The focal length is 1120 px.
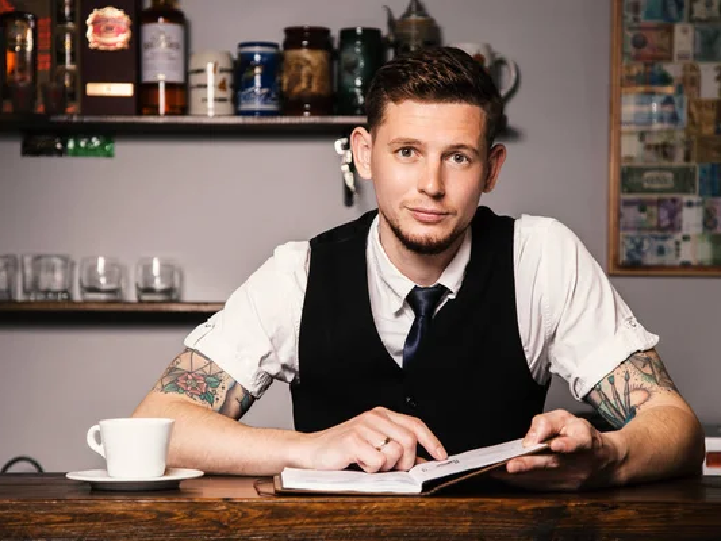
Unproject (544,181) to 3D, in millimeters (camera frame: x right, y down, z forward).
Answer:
(512, -247, 3111)

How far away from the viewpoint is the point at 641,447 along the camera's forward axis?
4.85 ft

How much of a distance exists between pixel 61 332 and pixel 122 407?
0.27m

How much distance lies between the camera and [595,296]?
1873 mm

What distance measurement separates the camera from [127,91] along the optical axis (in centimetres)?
294

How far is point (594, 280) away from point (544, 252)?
0.33 ft

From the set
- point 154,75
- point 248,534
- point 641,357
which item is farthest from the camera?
point 154,75

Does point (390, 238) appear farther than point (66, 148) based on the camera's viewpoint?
No

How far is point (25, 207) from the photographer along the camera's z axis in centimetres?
311

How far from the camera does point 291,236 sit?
311 cm

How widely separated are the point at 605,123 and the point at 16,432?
73.1 inches

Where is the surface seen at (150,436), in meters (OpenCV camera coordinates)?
(-0.24, 0.19, 1.29)

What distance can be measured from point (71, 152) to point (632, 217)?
158 centimetres

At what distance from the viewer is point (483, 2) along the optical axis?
3.11 meters

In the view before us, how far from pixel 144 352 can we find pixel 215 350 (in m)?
1.36

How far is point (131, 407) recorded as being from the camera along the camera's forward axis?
310 cm

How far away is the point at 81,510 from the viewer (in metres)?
1.17

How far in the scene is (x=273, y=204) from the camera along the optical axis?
123 inches

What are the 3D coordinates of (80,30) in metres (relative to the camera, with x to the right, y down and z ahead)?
(-0.74, -0.63, 2.96)

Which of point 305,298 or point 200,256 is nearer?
point 305,298

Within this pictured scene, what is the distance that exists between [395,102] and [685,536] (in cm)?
85

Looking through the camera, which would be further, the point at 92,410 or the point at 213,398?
the point at 92,410

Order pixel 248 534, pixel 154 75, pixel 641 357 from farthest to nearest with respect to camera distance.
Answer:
pixel 154 75 > pixel 641 357 > pixel 248 534
